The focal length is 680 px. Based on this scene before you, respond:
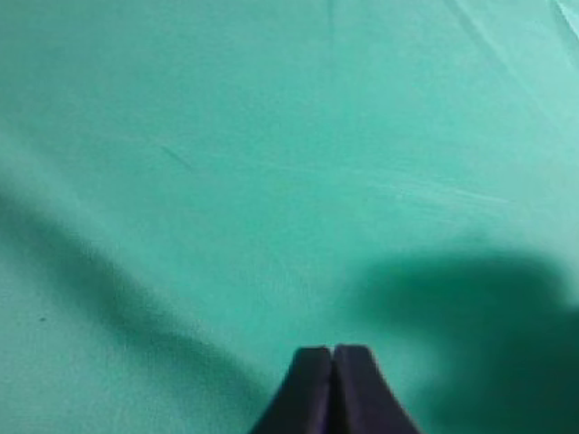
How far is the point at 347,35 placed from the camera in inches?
19.57

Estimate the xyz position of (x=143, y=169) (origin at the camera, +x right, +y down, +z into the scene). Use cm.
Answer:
(-7.6, -2.5, 35.9)

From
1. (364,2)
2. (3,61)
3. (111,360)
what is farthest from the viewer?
(364,2)

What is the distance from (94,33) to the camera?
1.493 feet

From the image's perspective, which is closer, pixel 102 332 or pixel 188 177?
pixel 102 332

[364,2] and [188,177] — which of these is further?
[364,2]

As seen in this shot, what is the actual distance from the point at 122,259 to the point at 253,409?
0.112m

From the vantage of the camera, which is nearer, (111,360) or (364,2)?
(111,360)

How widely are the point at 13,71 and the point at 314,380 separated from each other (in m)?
0.367

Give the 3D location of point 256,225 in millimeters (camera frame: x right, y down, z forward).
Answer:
(-16, 4, 336)

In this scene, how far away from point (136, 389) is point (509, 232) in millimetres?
206

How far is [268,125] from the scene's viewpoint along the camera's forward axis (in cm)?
40.4

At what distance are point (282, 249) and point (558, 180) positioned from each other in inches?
7.11

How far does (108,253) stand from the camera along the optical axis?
1.003 feet

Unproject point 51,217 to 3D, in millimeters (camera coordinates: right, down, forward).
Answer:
(-109, 0, 320)

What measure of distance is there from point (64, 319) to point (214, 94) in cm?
19.0

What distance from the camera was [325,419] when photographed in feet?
0.304

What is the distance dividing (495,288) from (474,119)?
15.1 centimetres

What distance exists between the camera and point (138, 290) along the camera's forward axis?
291 millimetres

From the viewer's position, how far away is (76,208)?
32.9 cm

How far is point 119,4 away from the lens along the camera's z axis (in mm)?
488

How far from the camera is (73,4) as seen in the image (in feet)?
1.566

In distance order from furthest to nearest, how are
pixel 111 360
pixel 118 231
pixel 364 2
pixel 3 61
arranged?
pixel 364 2 → pixel 3 61 → pixel 118 231 → pixel 111 360
